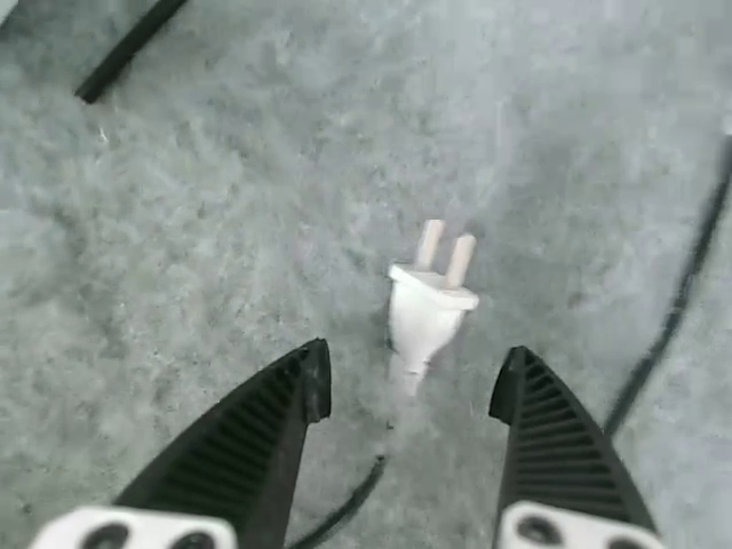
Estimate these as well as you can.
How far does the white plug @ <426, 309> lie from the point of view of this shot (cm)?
14.4
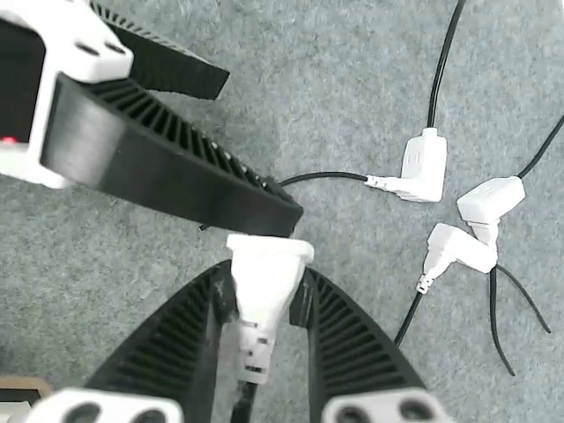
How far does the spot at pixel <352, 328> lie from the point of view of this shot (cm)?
10.0
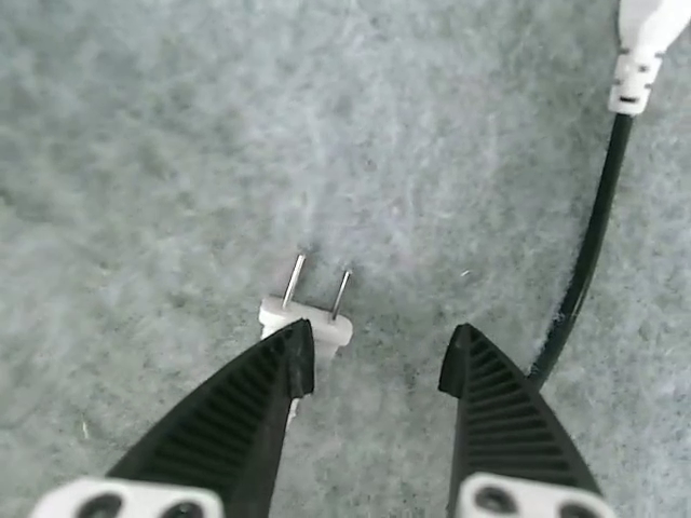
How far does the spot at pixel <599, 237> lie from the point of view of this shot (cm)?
14.7
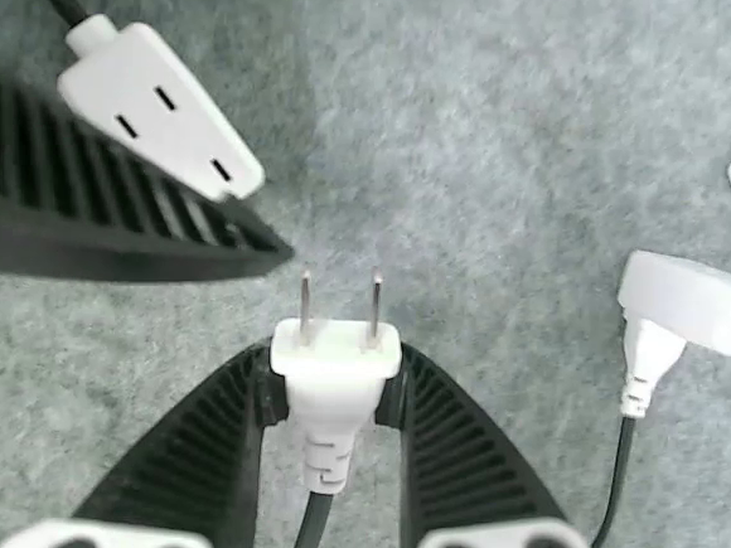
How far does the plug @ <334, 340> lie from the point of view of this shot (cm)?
12.0
